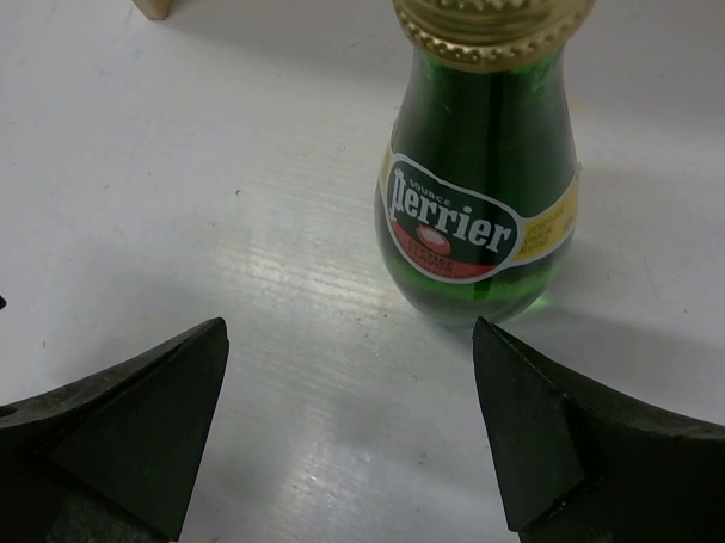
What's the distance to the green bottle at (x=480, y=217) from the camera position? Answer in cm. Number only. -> 10.6
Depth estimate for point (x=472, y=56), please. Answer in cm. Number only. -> 7.4
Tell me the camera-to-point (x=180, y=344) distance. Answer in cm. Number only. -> 11.8
